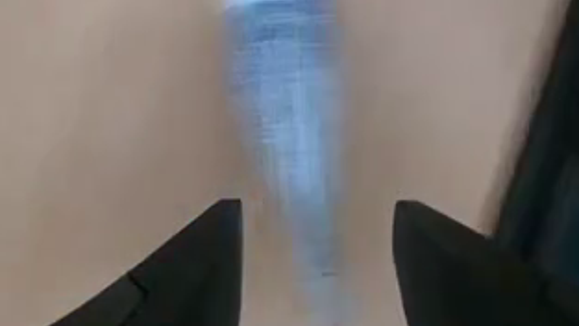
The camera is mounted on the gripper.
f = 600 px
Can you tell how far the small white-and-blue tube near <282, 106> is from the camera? approx. 13 cm
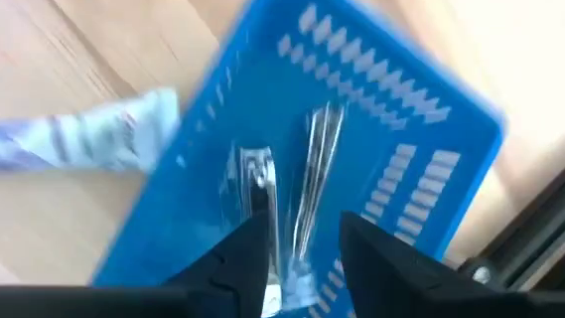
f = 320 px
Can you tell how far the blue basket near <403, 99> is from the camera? approx. 15 cm
